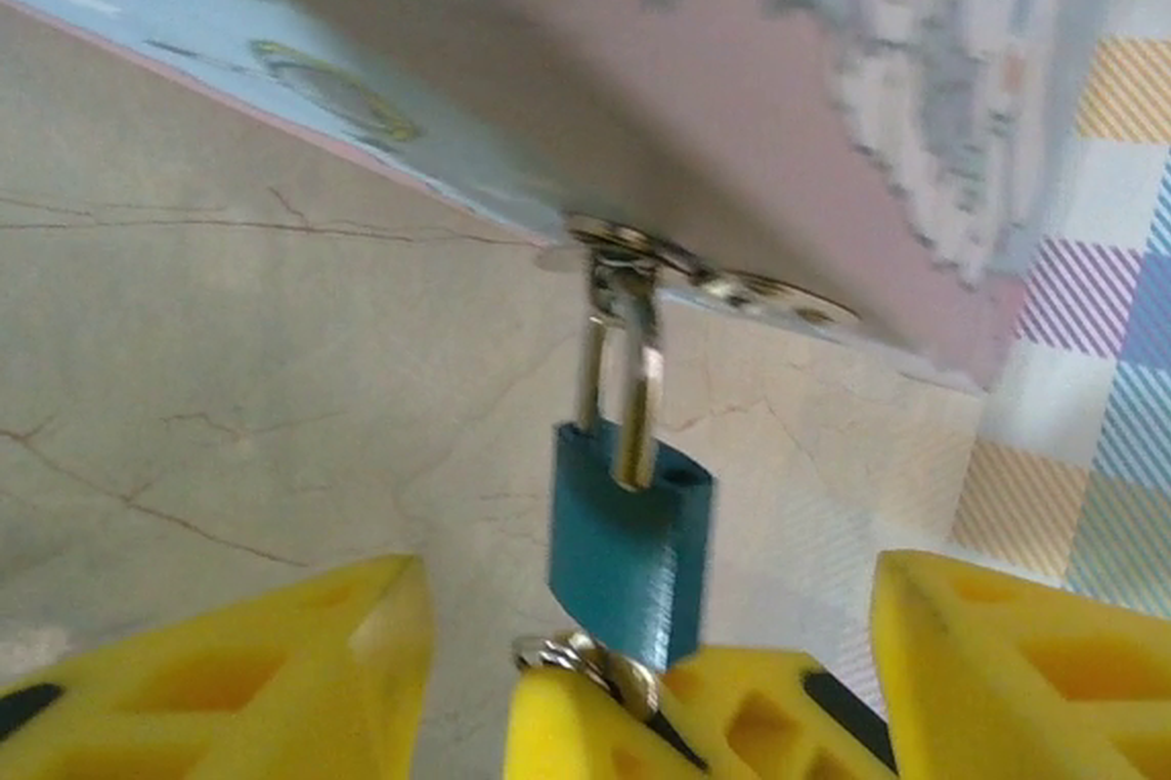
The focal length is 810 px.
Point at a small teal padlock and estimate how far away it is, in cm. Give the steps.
Location: (635, 502)
Opposite edges: (624, 654), (645, 260)
Apparent size = √((645 − 624)² + (654 − 260)²) = 395 px
Physical size ≈ 4.8 cm
Depth = focal length × physical size ÷ apparent size = 810 × 4.8 ÷ 395 = 9.8 cm
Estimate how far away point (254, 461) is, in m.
0.109
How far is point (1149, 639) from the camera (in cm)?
6.8
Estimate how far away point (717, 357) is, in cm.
21.6
